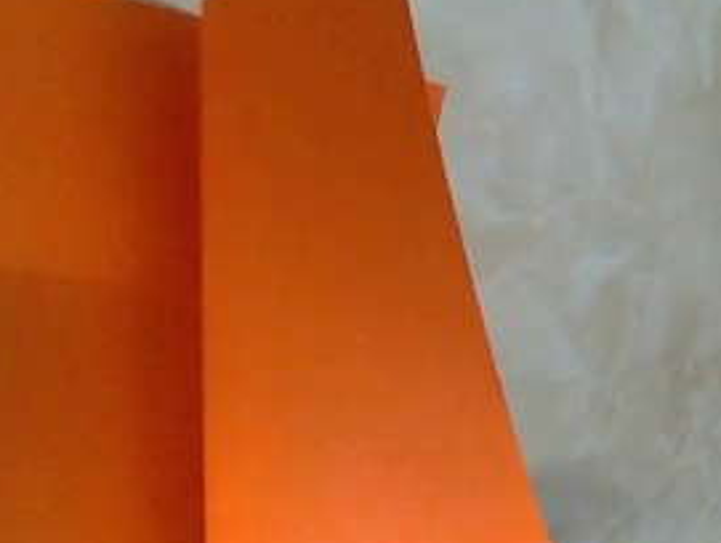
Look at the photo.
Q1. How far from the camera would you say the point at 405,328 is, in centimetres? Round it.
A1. 11

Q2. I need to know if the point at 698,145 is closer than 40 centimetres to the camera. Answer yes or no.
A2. yes

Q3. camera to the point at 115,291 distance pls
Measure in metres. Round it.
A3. 0.13

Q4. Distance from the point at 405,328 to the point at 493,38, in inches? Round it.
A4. 3

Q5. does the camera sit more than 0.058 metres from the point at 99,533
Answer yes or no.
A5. yes

